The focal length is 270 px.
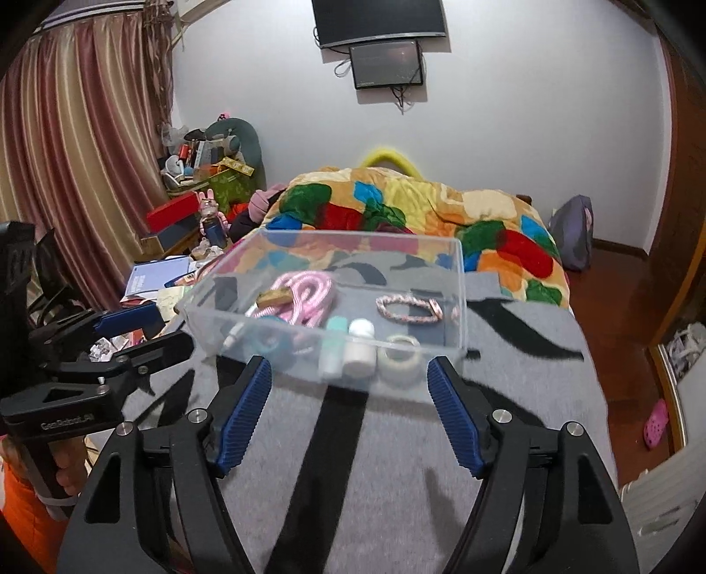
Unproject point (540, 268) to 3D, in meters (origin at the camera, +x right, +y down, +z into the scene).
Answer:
(0.451, -0.057, 0.518)

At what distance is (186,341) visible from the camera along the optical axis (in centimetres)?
13.9

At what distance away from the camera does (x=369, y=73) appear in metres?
1.159

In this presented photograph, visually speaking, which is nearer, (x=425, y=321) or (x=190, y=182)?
(x=425, y=321)

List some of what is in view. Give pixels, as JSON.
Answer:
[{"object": "filled clear box", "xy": [458, 282]}]

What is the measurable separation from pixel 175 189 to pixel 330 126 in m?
1.157

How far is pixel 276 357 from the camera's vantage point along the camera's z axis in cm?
23.3

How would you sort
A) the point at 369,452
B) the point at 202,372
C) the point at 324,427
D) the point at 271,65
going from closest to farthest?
the point at 369,452, the point at 324,427, the point at 202,372, the point at 271,65

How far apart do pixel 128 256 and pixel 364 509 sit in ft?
6.174

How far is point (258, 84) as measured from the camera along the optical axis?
1.363 m

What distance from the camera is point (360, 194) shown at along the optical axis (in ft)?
2.576

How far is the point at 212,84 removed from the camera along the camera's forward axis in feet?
4.549

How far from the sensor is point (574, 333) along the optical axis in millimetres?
230

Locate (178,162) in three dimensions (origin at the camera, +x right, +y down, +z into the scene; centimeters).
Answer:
(-125.2, -96.9, 156.6)

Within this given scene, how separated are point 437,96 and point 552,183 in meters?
0.905

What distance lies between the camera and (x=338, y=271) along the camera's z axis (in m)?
0.341

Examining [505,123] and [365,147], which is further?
[365,147]

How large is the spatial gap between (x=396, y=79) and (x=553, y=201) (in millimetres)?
1236
